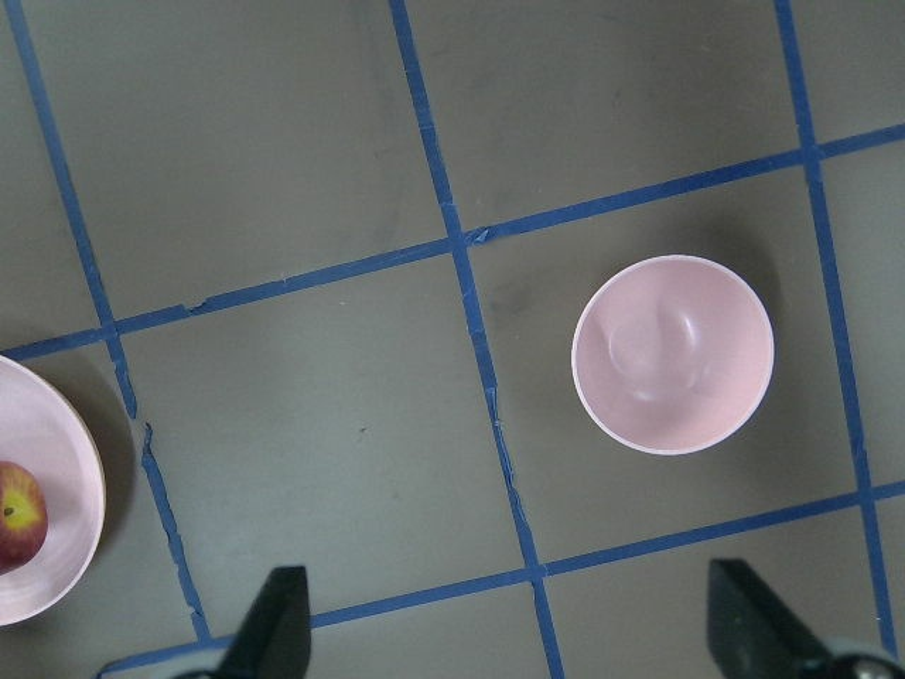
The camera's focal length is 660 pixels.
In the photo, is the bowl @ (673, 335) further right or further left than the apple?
right

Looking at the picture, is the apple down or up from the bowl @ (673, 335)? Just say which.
down

